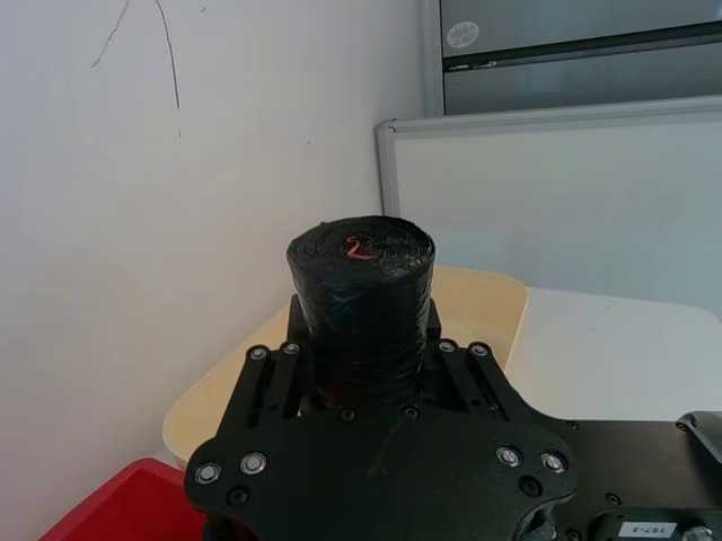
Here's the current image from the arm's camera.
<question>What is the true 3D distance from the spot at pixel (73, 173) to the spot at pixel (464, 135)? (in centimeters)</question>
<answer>53.9 centimeters</answer>
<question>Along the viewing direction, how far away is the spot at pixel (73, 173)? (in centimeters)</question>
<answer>32.4 centimeters</answer>
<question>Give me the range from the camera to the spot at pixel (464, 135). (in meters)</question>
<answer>0.688 meters</answer>
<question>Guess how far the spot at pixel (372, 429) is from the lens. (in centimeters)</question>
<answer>12.1 centimeters</answer>
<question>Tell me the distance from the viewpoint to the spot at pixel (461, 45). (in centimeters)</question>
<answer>87.8 centimeters</answer>
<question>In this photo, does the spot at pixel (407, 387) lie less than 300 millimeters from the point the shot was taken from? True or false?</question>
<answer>true</answer>
